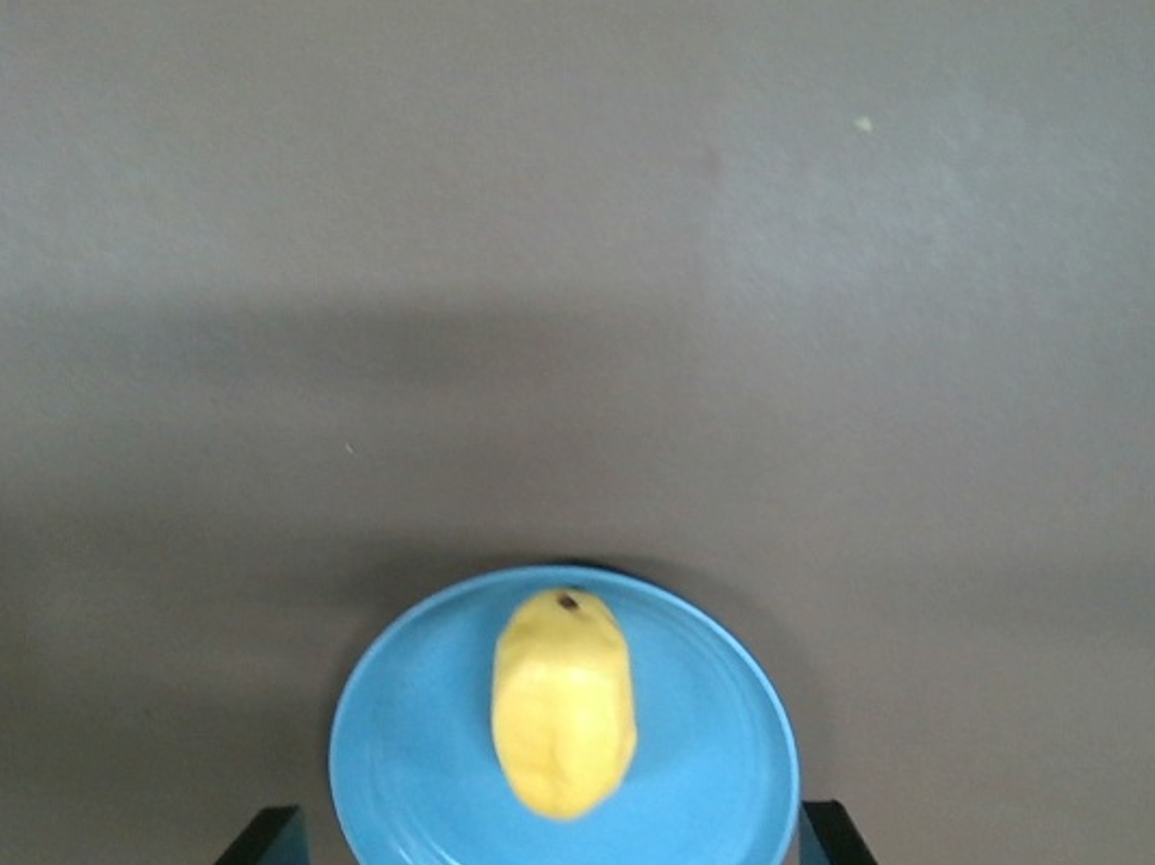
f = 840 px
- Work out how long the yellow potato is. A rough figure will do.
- Approx. 3 in
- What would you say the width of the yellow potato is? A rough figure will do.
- Approx. 2 in
